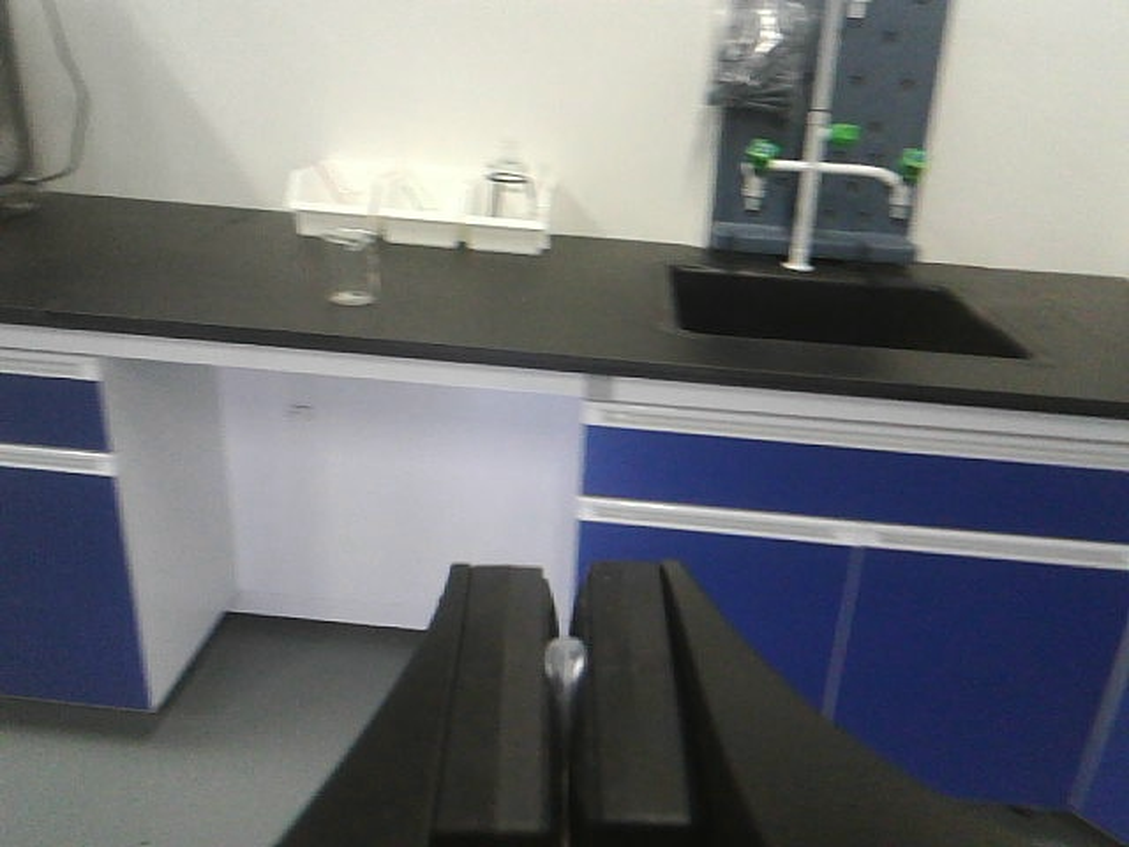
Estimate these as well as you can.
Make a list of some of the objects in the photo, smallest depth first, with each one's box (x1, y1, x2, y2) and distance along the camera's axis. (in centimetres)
- blue cabinet: [584, 427, 1129, 543], 116.8 cm
- blue cabinet: [0, 372, 108, 452], 121.7 cm
- clear glass beaker: [319, 228, 381, 305], 122.1 cm
- blue cabinet: [579, 522, 849, 709], 123.0 cm
- blue cabinet: [834, 551, 1129, 806], 124.6 cm
- blue cabinet: [0, 468, 148, 709], 136.1 cm
- white lab faucet: [741, 0, 924, 272], 140.9 cm
- black sink: [670, 266, 1028, 358], 156.9 cm
- white plastic tray: [466, 175, 554, 254], 158.7 cm
- clear plastic bag: [709, 0, 815, 113], 159.8 cm
- white plastic tray: [286, 161, 381, 236], 167.0 cm
- white plastic tray: [378, 168, 473, 249], 176.6 cm

